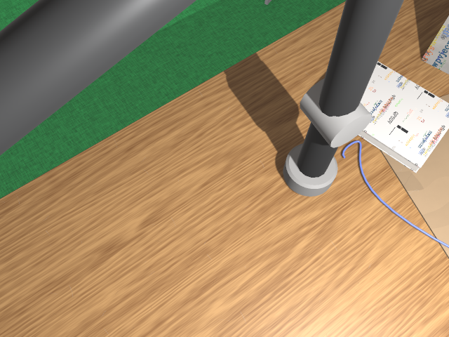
(1) Which is at less depth: pixel 116,59 or pixel 94,223?
Solution: pixel 116,59
(2) Which is at less depth: pixel 332,85 or pixel 403,94?
Solution: pixel 332,85
(3) Which is at less depth: pixel 138,39 or pixel 255,57?
Solution: pixel 138,39
(4) i need the depth for pixel 366,24
In centimeters, please. No need to be exact. Leave out the unit.
Solution: 37
(5) Give an estimate of the distance between pixel 255,57 and pixel 332,85. In centimeters, please. No need to be exact. Leave out the unit.
Solution: 35
(6) I'm wondering how far pixel 403,94 is from pixel 138,39. In centimeters, please. No need to be exact. Leave out the unit.
Solution: 61
(7) Length of the straight line joining pixel 116,59 and pixel 366,24 (centimeters)? No need to be exact. Leave out the unit.
Solution: 24
